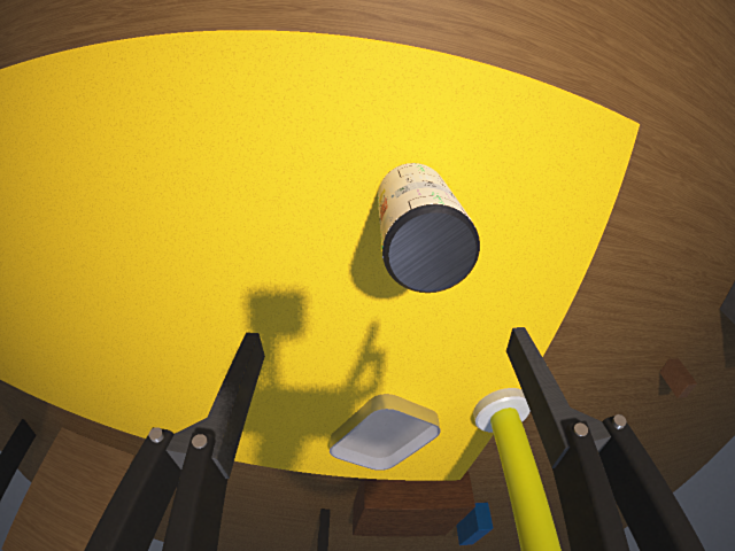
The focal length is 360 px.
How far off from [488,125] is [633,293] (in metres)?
1.28

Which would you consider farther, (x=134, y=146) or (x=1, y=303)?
(x=1, y=303)

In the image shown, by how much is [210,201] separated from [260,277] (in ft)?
0.33

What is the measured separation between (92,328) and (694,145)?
1.71 meters

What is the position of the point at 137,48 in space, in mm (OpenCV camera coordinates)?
(-224, -221, 246)

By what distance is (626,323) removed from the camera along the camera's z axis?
121.6 cm

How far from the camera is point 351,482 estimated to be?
5.939 ft

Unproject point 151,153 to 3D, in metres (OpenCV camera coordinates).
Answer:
(-0.222, -0.125, 0.303)

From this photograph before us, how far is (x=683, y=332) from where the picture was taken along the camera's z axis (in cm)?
126.6

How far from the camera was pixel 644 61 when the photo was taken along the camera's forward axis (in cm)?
70.5

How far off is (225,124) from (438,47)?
699 millimetres

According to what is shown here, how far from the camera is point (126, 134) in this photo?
291mm

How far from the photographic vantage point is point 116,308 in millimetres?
406

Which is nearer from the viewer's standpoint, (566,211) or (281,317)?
(566,211)

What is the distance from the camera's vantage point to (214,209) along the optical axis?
1.109 feet

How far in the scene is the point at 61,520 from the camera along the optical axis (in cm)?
121.4

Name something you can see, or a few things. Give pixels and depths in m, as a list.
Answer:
- tray (384, 433): 0.525 m
- can (424, 231): 0.220 m
